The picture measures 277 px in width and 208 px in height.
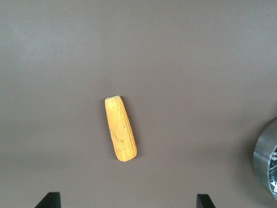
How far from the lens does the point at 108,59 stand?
0.545m

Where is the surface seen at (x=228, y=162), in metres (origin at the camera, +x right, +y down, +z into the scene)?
(0.229, 0.149, 0.570)

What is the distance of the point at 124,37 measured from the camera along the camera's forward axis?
0.536 metres

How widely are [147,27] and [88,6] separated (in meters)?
0.139

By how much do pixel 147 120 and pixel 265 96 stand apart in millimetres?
287

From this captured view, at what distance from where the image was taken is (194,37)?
1.733 feet

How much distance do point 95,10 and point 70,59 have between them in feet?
0.405

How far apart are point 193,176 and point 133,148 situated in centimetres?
18.1

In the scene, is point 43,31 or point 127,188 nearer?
point 43,31

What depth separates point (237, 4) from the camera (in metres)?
0.513

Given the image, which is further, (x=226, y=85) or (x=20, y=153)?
(x=20, y=153)

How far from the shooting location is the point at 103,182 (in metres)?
0.594

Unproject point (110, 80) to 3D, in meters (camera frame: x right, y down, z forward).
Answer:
(-0.067, -0.055, 0.552)

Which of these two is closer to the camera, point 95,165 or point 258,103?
point 258,103

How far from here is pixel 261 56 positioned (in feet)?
1.728

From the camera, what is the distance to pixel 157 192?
0.592 meters

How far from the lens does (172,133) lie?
1.854ft

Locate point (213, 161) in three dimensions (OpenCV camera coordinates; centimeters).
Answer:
(18.9, 14.4, 57.1)

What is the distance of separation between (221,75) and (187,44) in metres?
0.109

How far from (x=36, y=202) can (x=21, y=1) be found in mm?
500

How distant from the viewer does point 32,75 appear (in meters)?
0.559
